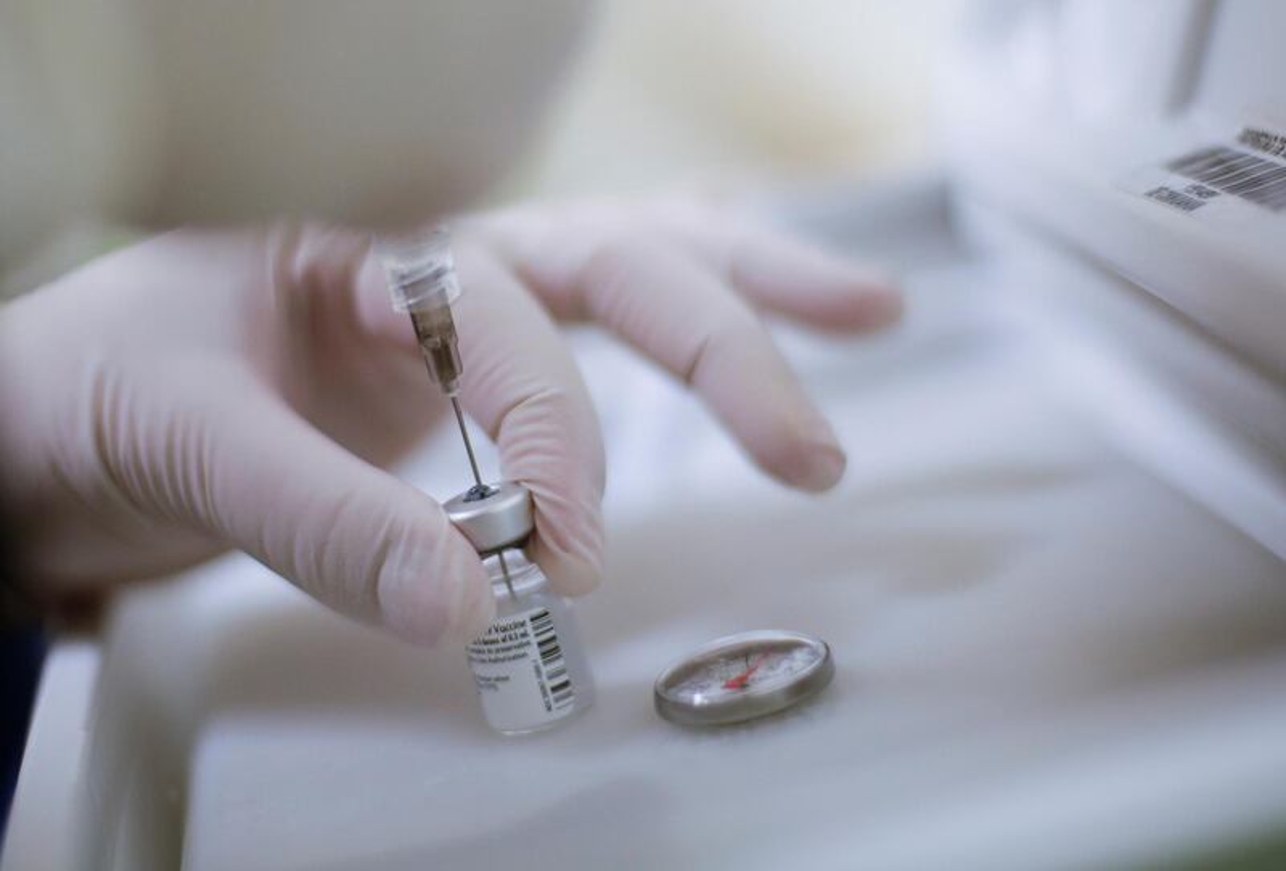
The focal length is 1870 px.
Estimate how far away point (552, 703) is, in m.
0.28
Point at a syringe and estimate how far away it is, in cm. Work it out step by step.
Location: (434, 320)
Edge pixels: (412, 233), (511, 593)
Span in pixels = sqrt((511 - 412)**2 + (593 - 233)**2) = 373 px
Physical span ~ 5.6 cm
Distance = focal length * physical span / span in pixels = 1870 * 5.6 / 373 = 28.1 cm
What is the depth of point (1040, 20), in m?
0.38
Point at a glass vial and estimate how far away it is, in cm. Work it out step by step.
Location: (529, 653)
Edge pixels: (516, 548), (539, 730)
Span in pixels = sqrt((539 - 516)**2 + (730 - 548)**2) = 183 px
Physical span ~ 2.8 cm
Distance = focal length * physical span / span in pixels = 1870 * 2.8 / 183 = 28.6 cm
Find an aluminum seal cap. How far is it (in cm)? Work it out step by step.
Location: (492, 515)
Edge pixels: (447, 515), (531, 515)
Span in pixels = 531 - 447 = 84 px
Physical span ~ 1.2 cm
Distance = focal length * physical span / span in pixels = 1870 * 1.2 / 84 = 26.7 cm
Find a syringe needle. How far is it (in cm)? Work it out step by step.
Location: (468, 444)
Edge pixels: (454, 397), (507, 576)
Span in pixels = sqrt((507 - 454)**2 + (576 - 397)**2) = 187 px
Physical span ~ 2.9 cm
Distance = focal length * physical span / span in pixels = 1870 * 2.9 / 187 = 29.0 cm
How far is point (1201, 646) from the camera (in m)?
0.27
